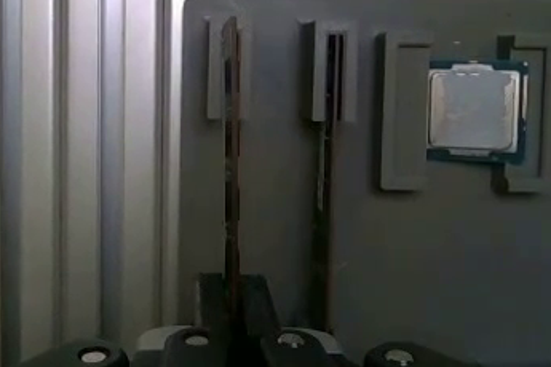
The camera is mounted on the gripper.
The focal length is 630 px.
To be in the horizontal centre of the wrist-camera image, the square silver processor chip would need to be nudged to the left.
In image terms, the vertical direction the square silver processor chip must move to reach the grey parts tray seen at (x=468, y=260) is down.
With the camera unmoved, the horizontal direction the grey parts tray seen at (x=468, y=260) must move in to be centred is left.
